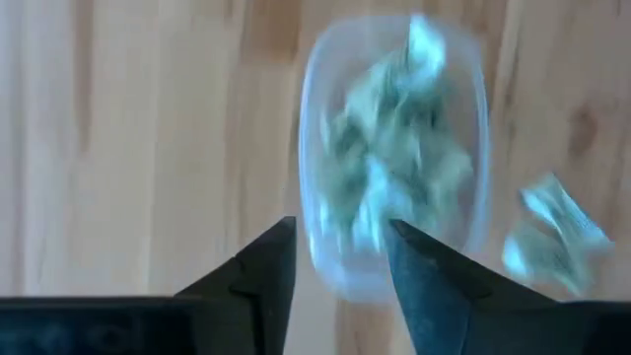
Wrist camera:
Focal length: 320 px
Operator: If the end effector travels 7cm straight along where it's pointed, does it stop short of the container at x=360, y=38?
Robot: Yes.
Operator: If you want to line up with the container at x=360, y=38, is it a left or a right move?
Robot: Right.
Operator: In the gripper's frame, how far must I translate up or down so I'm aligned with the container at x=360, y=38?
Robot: Up: 7.1cm.
